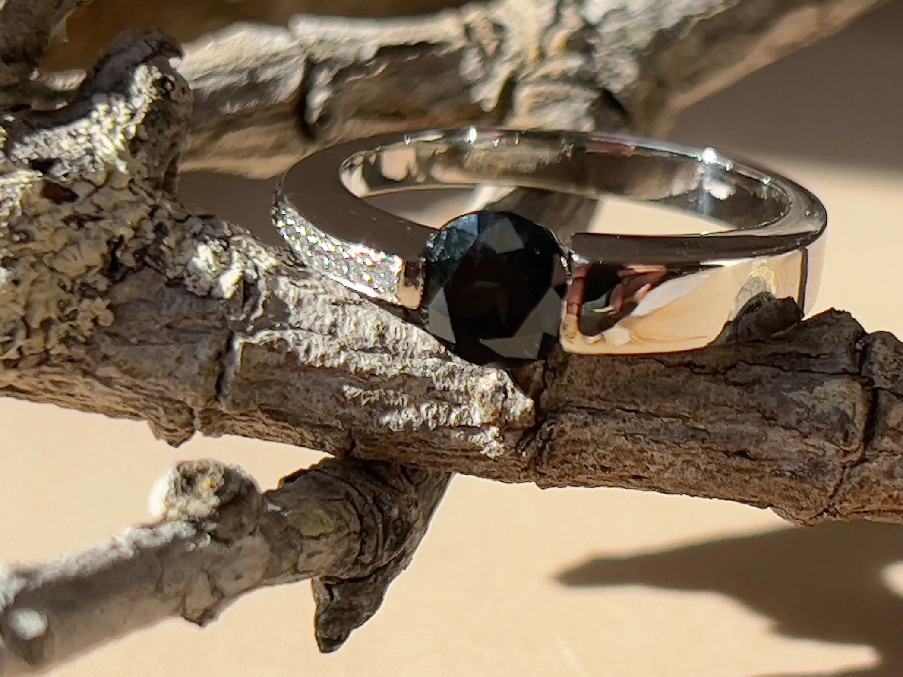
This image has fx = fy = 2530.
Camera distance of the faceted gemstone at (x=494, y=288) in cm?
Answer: 9.2 cm.
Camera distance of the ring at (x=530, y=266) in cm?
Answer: 9.3 cm.
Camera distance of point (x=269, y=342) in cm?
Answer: 9.4 cm.
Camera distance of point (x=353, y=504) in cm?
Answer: 9.3 cm.
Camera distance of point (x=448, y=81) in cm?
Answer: 12.1 cm.
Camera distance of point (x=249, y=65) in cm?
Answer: 11.5 cm.
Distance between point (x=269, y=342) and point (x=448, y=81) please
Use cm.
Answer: 3.0 cm.
